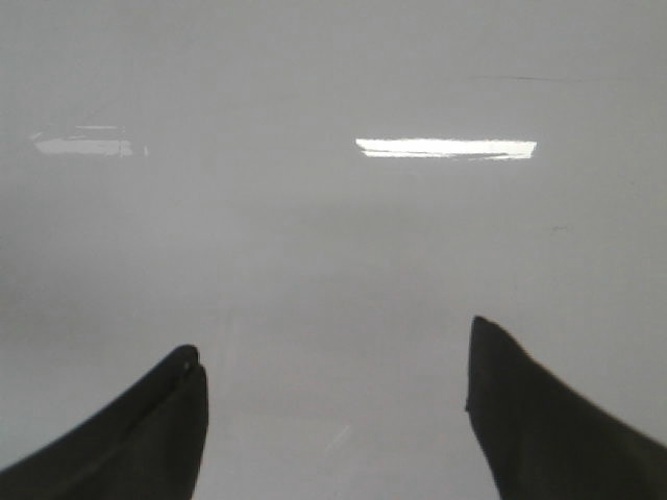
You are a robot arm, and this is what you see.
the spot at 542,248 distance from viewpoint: 34.8 cm.
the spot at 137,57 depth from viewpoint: 37.2 cm.
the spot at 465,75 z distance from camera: 34.3 cm.
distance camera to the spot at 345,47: 35.1 cm.
